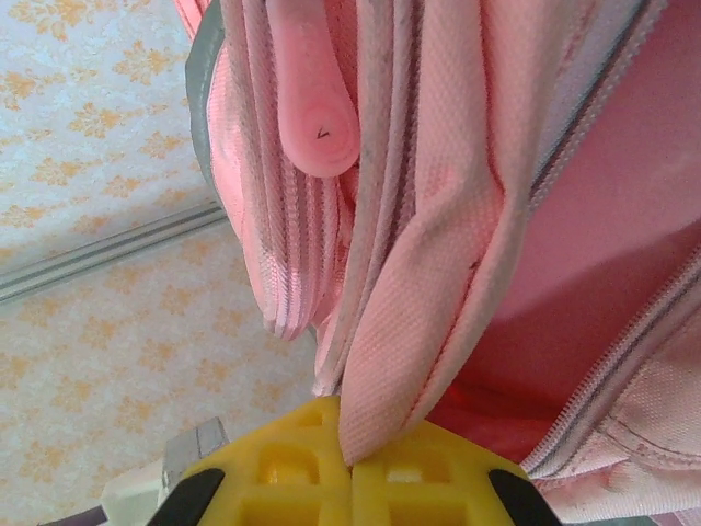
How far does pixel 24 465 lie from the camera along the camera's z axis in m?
0.589

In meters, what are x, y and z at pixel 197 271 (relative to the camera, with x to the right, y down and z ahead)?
(-0.276, 0.021, 0.751)

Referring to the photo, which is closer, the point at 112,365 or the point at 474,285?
the point at 474,285

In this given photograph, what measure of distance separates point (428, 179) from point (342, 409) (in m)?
0.039

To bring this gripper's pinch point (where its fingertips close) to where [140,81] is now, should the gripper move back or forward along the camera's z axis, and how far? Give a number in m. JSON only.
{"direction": "forward", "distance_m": 0.362}

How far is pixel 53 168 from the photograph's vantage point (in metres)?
0.505

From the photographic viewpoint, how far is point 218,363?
0.708m

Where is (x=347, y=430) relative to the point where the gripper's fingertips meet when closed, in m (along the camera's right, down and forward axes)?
(-0.002, -0.008, -0.025)

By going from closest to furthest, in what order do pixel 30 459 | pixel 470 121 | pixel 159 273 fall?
1. pixel 470 121
2. pixel 30 459
3. pixel 159 273

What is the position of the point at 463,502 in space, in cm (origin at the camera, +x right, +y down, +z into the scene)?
(1.5, 3.3, 5.8)

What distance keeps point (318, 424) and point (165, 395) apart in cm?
68.5

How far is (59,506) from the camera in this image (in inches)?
23.00

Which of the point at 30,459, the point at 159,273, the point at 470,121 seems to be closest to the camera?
the point at 470,121

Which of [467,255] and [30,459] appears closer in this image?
[467,255]

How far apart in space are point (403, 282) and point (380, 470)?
0.028 m

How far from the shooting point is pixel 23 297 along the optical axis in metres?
0.659

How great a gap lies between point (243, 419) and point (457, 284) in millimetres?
702

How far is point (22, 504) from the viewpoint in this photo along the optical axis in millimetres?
575

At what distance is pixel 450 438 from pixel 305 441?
0.97 inches

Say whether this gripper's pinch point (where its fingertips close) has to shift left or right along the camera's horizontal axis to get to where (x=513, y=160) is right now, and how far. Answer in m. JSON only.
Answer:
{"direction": "right", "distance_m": 0.022}

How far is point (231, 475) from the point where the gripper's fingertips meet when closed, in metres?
0.037

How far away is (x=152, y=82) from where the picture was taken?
1.526 ft

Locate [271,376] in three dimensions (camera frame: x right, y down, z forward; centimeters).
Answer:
(-14.2, 19.8, 72.4)

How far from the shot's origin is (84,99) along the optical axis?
0.441m

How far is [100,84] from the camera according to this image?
1.428ft
